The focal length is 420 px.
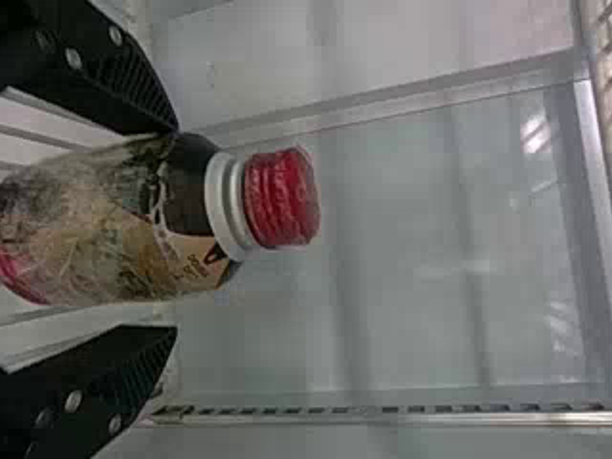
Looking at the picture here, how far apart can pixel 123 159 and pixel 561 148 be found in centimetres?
23.2

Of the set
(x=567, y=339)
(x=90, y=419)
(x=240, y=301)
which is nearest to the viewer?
(x=90, y=419)

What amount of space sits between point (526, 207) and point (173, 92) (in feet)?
0.803

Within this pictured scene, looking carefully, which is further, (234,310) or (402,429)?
(234,310)

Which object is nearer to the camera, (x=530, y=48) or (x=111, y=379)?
(x=111, y=379)

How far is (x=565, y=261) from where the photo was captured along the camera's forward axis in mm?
236

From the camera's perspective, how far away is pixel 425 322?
0.258 metres

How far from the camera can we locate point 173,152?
0.501ft

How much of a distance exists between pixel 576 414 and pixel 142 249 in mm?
207

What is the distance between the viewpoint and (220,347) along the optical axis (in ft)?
0.942

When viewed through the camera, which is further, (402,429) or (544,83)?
(544,83)

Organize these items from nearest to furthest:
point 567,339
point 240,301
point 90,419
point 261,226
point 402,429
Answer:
point 90,419, point 261,226, point 402,429, point 567,339, point 240,301

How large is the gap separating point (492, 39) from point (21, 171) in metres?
0.250

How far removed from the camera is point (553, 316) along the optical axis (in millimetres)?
237

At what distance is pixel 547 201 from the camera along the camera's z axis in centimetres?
23.8

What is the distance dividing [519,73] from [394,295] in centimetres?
15.2

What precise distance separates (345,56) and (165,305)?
20.6 cm

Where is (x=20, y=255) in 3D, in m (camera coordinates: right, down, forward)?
(-0.108, 0.010, 0.159)

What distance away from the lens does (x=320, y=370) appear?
0.272 metres

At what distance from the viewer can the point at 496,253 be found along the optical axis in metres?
0.247

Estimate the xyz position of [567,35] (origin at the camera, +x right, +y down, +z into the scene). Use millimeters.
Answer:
(145, -108, 224)

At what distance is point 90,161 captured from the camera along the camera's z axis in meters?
0.163

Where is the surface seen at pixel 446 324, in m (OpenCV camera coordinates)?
(0.087, 0.059, 0.254)
